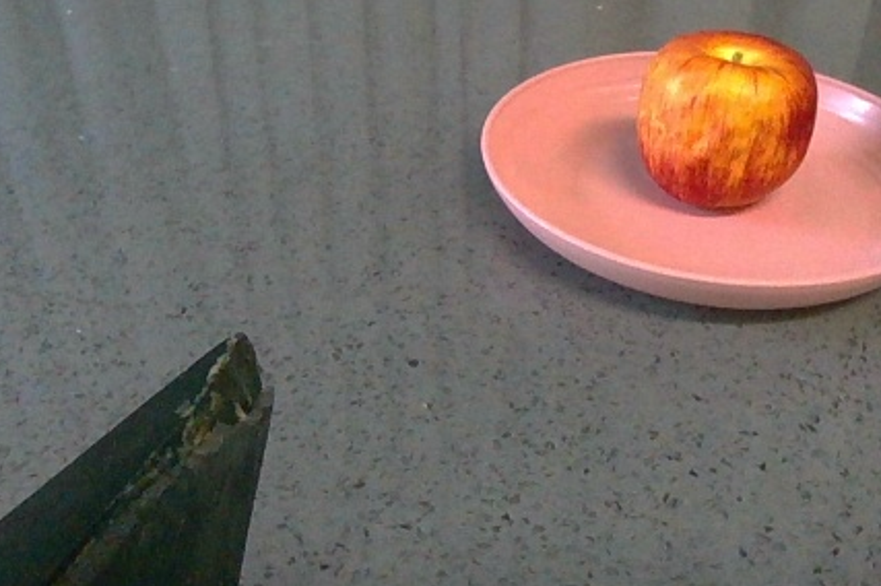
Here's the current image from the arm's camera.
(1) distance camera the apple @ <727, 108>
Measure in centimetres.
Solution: 30.0 cm
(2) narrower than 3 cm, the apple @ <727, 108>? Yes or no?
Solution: No
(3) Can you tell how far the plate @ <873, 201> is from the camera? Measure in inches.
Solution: 13.3 in
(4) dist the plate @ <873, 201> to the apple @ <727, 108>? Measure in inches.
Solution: 3.5 in
